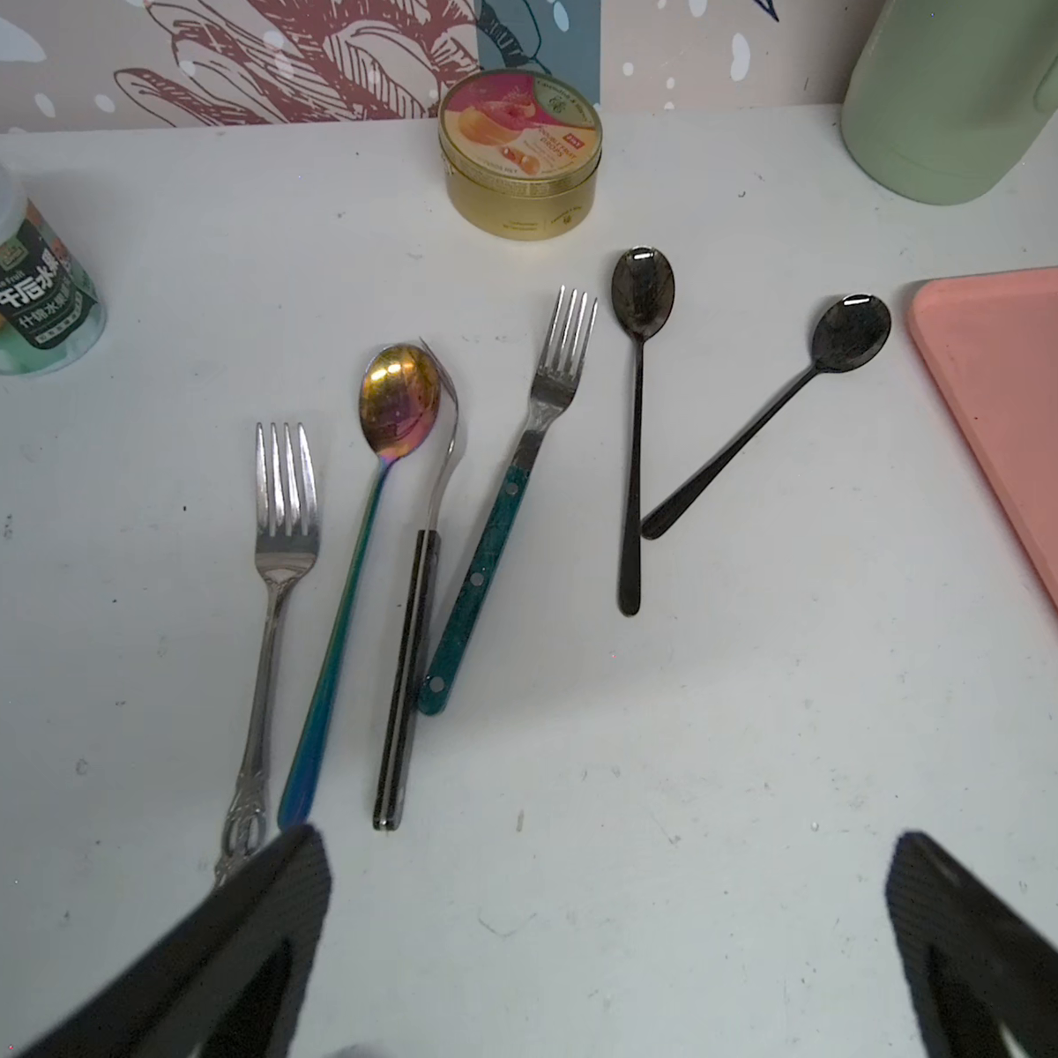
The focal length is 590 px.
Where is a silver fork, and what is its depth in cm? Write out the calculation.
Location: (555, 380)
Endpoints: (439, 711), (584, 293)
Apparent span = sqrt((584 - 439)^2 + (711 - 293)^2) = 442 px
Actual span ≈ 23.5 cm
Depth = focal length * actual span / apparent span = 590 * 23.5 / 442 = 31.4 cm
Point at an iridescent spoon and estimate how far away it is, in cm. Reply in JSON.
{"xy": [403, 376], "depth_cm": 29.4}
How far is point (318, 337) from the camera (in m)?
0.322
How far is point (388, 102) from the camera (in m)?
0.400
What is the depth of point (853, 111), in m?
0.435
